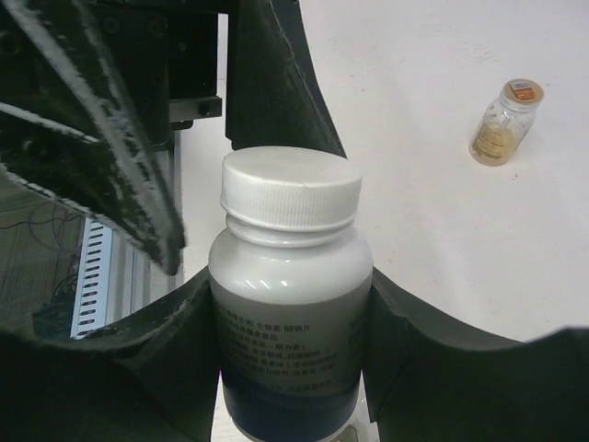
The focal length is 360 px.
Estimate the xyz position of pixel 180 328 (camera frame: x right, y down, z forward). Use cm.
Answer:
(-2.7, 2.4, 8.3)

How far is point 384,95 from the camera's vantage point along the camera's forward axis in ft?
1.699

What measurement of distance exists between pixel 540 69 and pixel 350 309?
1.963 ft

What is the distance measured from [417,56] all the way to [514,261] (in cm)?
35.1

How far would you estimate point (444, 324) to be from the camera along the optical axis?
0.080 meters

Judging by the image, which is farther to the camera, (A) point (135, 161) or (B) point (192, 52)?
(B) point (192, 52)

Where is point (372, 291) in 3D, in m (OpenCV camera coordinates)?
(0.024, 0.021, 0.110)

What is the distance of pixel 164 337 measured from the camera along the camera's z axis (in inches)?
2.90

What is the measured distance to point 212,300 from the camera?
4.37 inches

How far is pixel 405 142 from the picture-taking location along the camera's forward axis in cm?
47.1

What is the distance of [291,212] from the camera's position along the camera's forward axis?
8.7 centimetres

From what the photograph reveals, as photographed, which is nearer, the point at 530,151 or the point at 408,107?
the point at 530,151

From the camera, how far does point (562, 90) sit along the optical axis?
496mm

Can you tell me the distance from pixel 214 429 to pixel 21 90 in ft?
1.040

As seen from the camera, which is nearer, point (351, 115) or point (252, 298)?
point (252, 298)

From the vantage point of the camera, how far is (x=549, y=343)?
0.039 m

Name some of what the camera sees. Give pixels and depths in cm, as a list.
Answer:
- white pill bottle (290, 276): 9.1 cm
- amber bottle (504, 122): 39.4 cm

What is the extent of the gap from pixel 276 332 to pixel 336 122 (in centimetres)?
44.2
